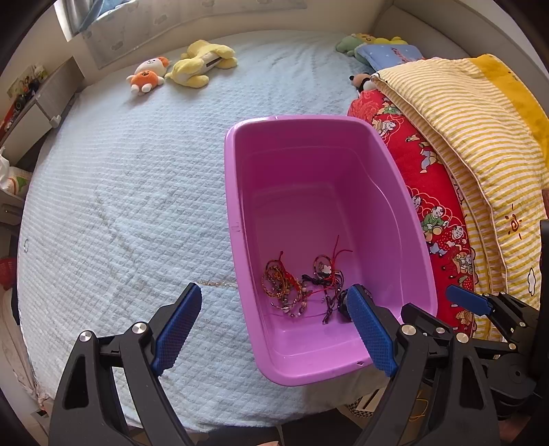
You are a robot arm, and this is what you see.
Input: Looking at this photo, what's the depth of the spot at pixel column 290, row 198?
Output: Around 44.8 cm
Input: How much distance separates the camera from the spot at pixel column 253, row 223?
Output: Around 41.9 cm
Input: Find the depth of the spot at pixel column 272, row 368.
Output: Around 18.3 cm
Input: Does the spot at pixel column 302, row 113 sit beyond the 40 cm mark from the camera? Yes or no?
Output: Yes
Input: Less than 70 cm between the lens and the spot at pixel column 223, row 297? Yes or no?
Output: Yes
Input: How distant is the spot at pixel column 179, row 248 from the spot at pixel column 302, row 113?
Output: Around 48.0 cm
